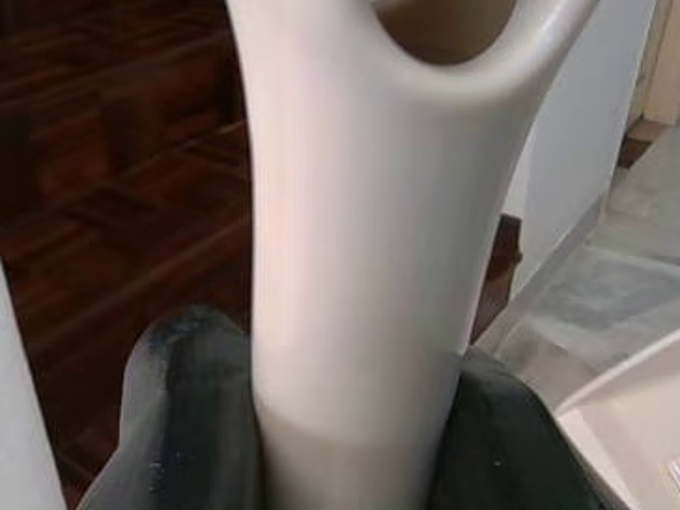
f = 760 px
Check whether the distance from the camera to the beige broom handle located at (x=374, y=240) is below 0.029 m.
no
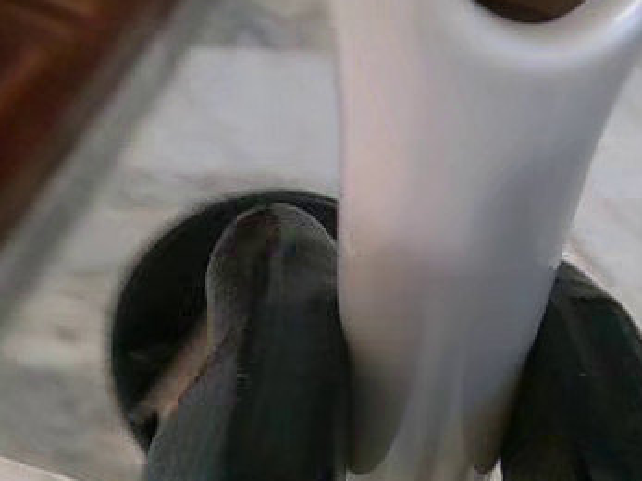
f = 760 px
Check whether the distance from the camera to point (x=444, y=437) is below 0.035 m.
no
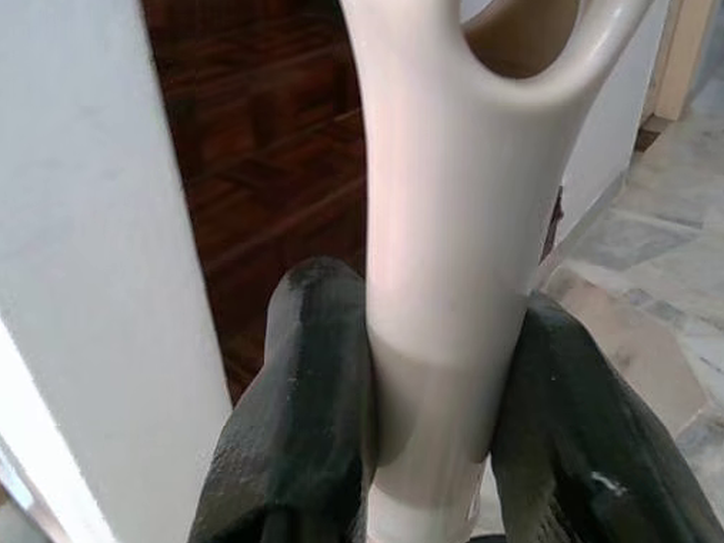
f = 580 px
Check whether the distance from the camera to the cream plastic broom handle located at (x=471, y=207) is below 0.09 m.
yes
